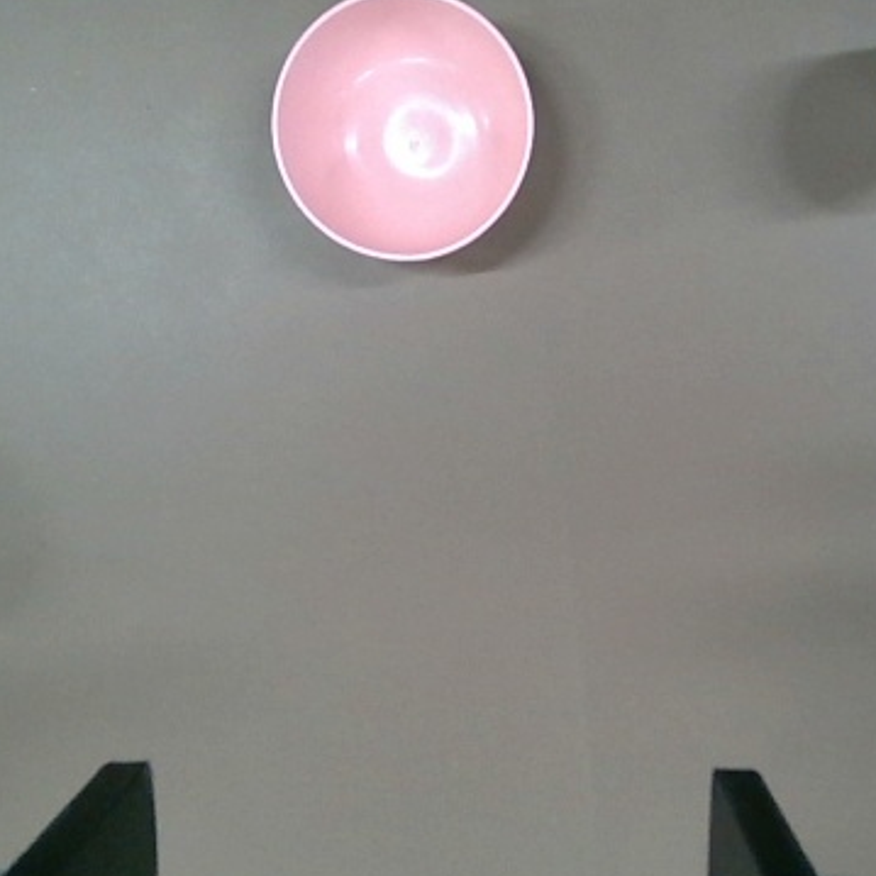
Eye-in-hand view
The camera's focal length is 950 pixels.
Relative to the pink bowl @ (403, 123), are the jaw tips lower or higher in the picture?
In the picture, the jaw tips appear lower than the pink bowl @ (403, 123).
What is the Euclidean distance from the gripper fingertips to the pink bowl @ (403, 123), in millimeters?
434 mm in a straight line.
